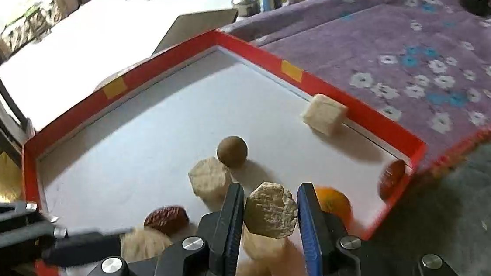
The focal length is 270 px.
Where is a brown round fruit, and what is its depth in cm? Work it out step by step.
Pixel: (232, 151)
Endpoints: (220, 142), (245, 160)
Size in pixels = √((245 − 220)² + (160 − 142)²) = 31 px
Actual size ≈ 2.1 cm
Depth = focal length × actual size / size in pixels = 270 × 2.1 / 31 = 18.3 cm
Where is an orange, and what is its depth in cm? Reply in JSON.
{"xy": [332, 200], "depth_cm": 14.3}
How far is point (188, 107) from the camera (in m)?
0.244
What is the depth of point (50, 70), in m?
1.950
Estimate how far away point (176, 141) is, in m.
0.217
